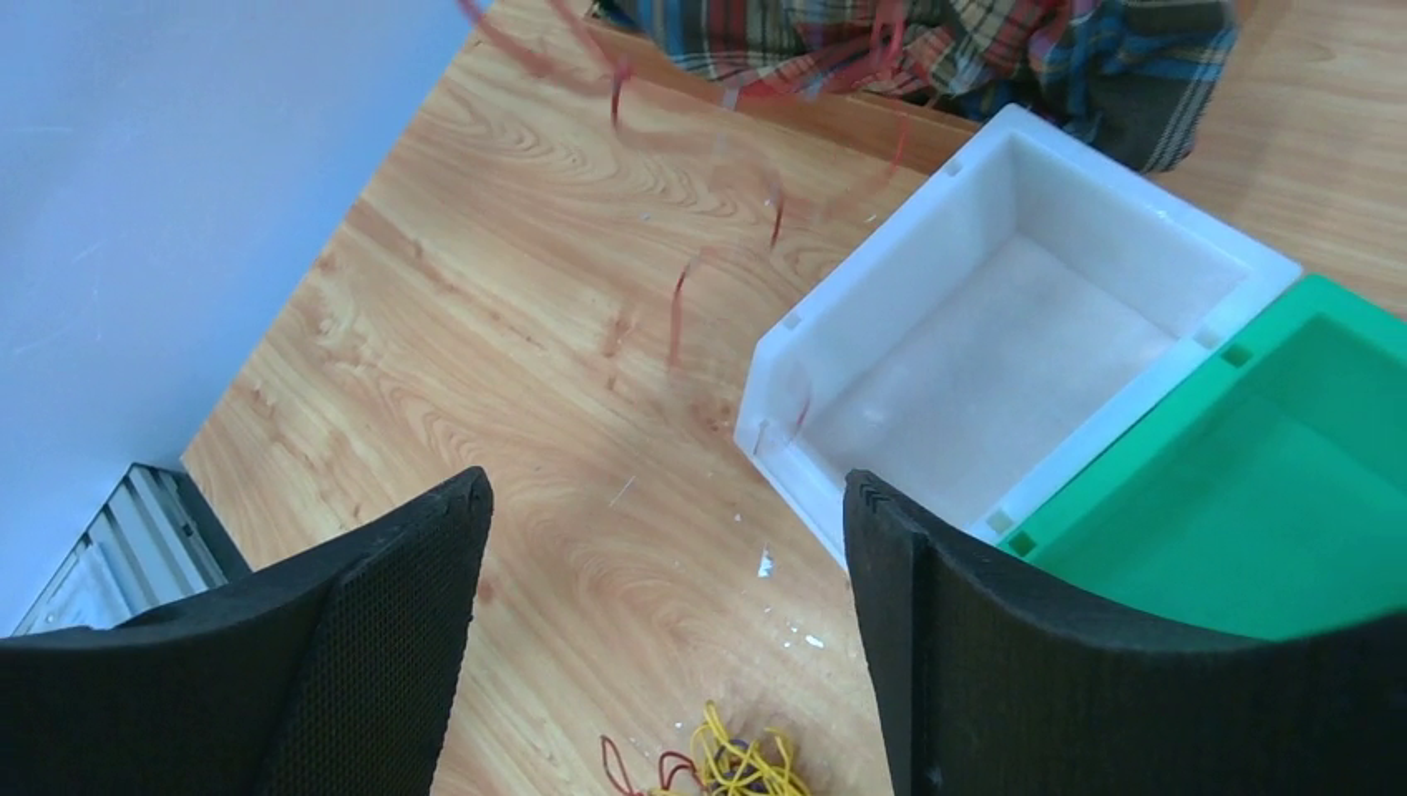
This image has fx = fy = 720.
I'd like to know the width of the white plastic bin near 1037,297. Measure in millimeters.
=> 119 millimeters
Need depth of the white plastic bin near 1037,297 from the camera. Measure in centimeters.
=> 33.1 centimeters
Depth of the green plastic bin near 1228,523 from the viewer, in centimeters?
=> 27.2 centimeters
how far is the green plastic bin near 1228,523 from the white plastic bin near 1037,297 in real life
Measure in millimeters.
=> 120 millimeters
